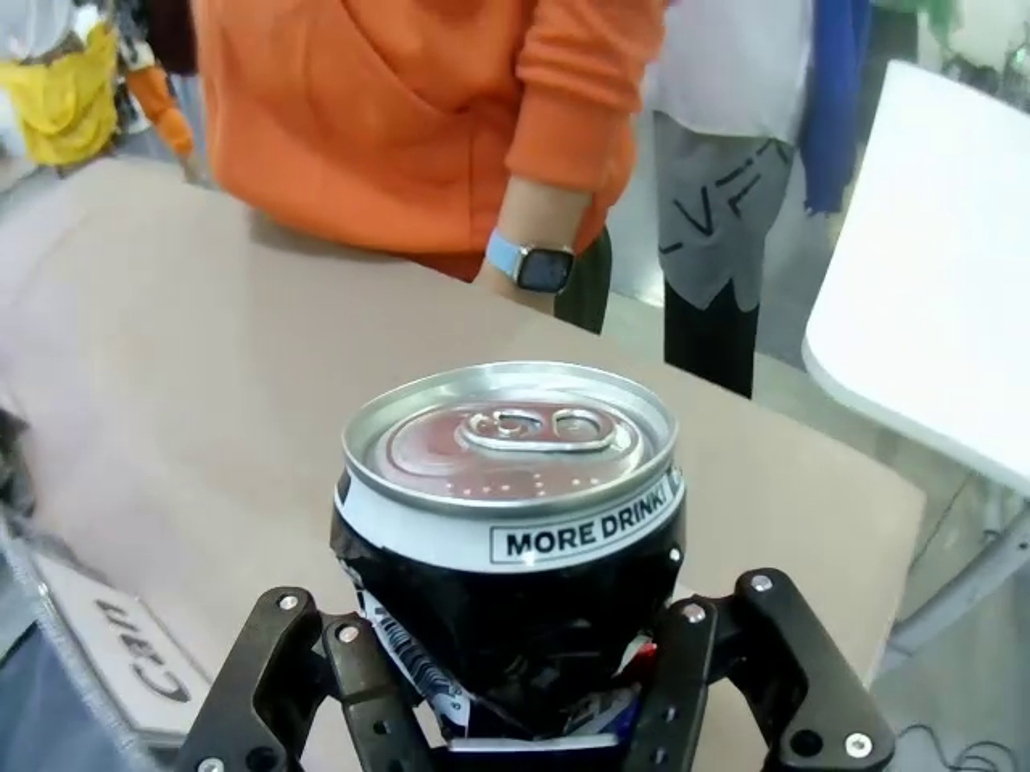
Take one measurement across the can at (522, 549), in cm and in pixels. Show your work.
True size ≈ 7.0 cm
Opposite edges: (337, 549), (683, 549)
Apparent size = 683 − 337 = 346 px
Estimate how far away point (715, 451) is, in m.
0.289
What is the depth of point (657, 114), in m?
0.734
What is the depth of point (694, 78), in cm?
63.7
